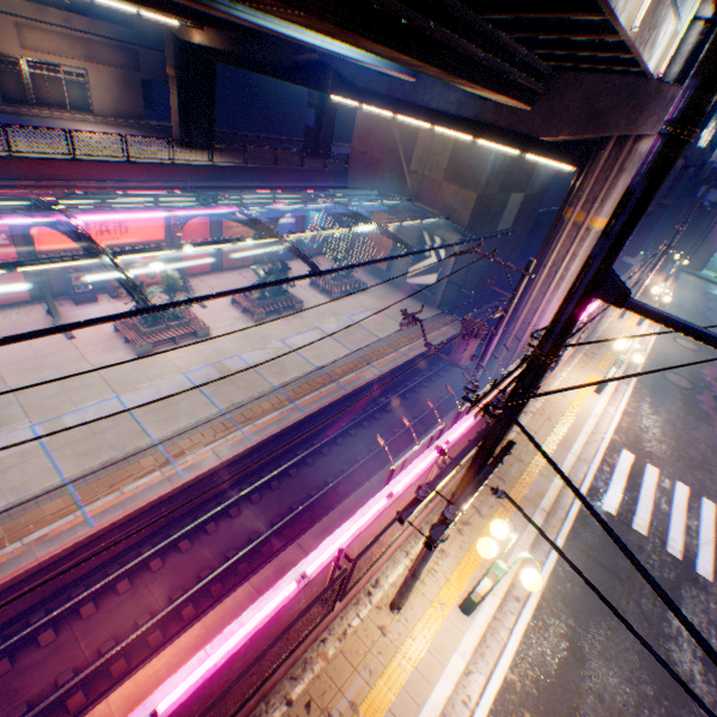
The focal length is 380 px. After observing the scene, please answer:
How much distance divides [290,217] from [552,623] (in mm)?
30240

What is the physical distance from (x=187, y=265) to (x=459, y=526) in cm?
2505

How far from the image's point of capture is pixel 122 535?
43.3 ft

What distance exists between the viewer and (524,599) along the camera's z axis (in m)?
7.35

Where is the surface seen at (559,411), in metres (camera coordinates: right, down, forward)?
(6.68, 1.75, 12.52)

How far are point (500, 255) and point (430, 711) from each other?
121 ft

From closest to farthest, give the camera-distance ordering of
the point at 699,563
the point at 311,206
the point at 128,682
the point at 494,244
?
the point at 699,563 < the point at 128,682 < the point at 311,206 < the point at 494,244

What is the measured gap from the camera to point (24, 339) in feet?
30.7

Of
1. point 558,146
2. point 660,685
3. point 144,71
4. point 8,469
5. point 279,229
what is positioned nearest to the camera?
point 660,685

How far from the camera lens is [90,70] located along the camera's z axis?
111 feet

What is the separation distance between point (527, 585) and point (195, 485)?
13.1 m

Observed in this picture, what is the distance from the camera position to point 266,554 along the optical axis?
1398 cm

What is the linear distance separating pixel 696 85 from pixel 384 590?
7.50 m

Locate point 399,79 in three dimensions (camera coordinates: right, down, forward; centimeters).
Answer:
(184, -1248, 1742)

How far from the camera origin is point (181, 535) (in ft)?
45.3

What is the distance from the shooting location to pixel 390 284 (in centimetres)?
3392

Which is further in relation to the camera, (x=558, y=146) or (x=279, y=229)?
(x=279, y=229)

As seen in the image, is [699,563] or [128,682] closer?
[699,563]

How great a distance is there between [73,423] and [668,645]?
1952cm

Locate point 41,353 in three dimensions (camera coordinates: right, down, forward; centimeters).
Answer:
(-1484, -21, 1831)

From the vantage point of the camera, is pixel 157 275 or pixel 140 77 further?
pixel 140 77

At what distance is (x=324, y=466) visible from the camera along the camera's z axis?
1783 centimetres

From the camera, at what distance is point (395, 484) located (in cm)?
843
